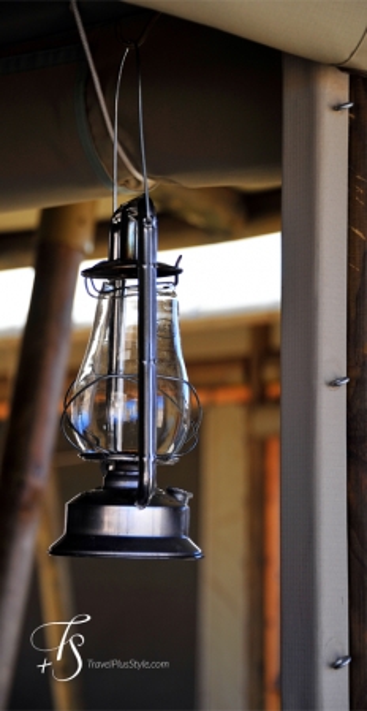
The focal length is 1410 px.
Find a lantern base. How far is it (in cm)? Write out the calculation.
Pixel: (127, 526)
Opposite edges: (65, 526), (187, 526)
Size in the image = 187 − 65 = 122 px
Physical size ≈ 9.8 cm
Depth = focal length × physical size / size in the image = 1410 × 9.8 / 122 = 113.3 cm
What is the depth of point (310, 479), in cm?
120.7
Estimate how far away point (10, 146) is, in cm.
153.6
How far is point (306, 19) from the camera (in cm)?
118.4
